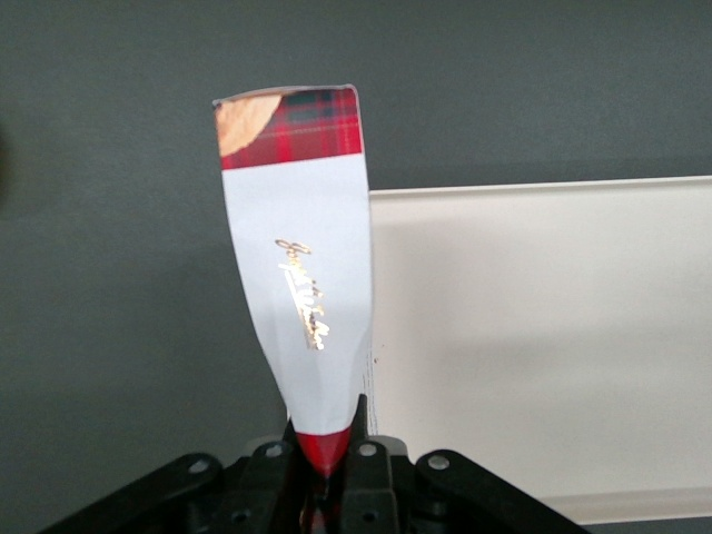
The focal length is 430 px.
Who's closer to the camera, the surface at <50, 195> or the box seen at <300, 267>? the box seen at <300, 267>
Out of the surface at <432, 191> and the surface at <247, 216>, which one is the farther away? the surface at <432, 191>
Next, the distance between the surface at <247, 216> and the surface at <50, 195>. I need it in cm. around 30.0 centimeters
